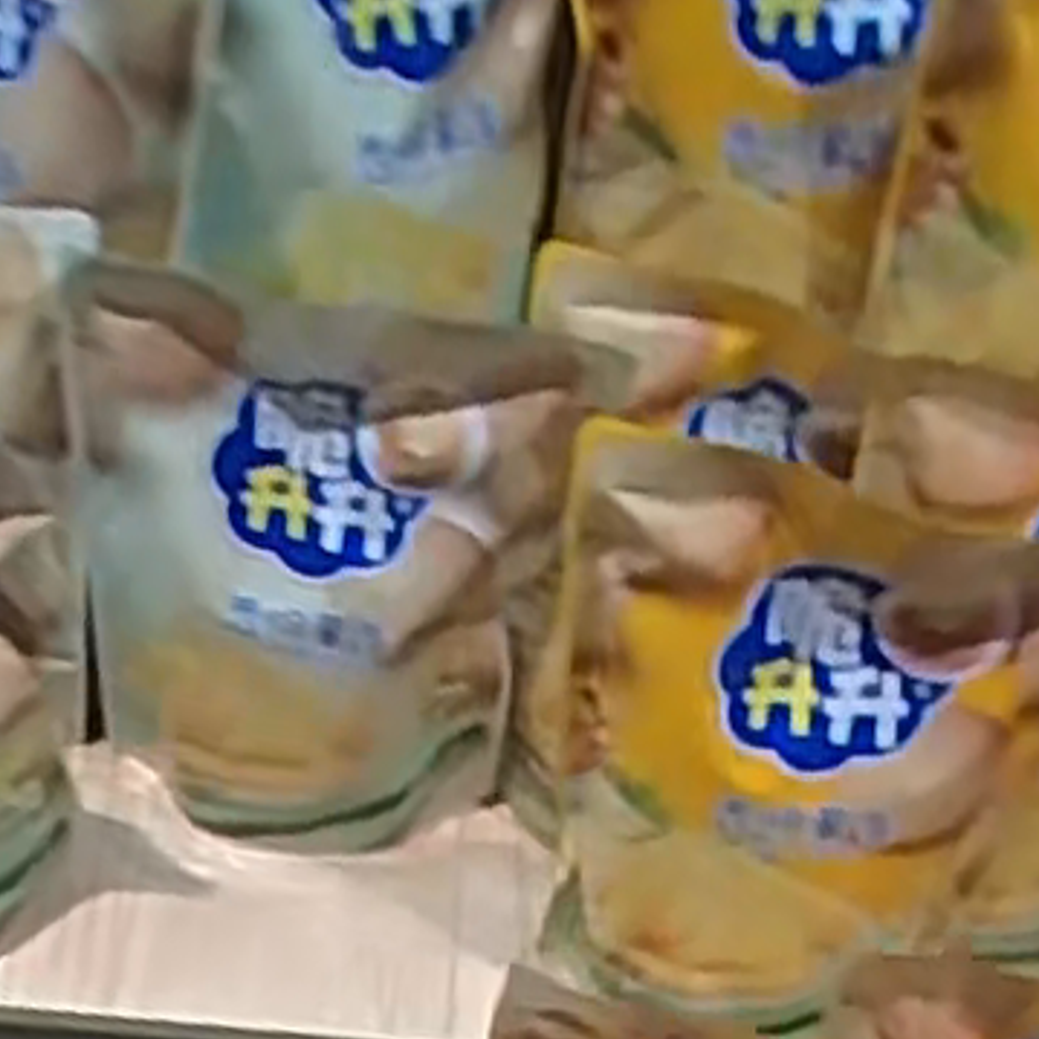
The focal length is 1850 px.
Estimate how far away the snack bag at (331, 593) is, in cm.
72.6
